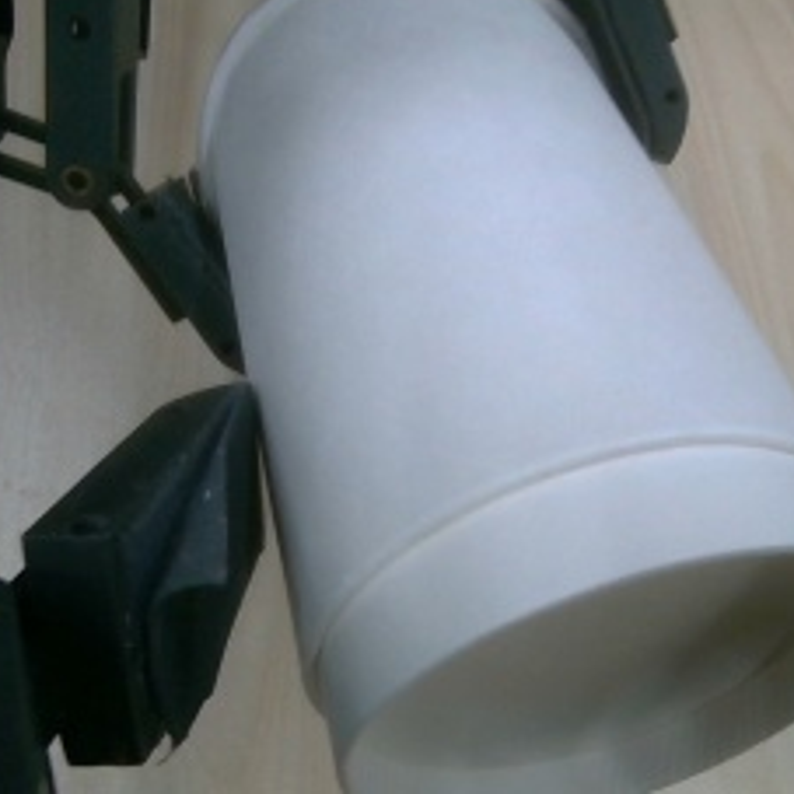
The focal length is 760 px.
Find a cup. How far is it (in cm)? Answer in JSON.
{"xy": [592, 578], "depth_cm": 5.6}
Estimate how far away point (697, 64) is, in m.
0.267
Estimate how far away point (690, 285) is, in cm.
9.3
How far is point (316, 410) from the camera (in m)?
0.091
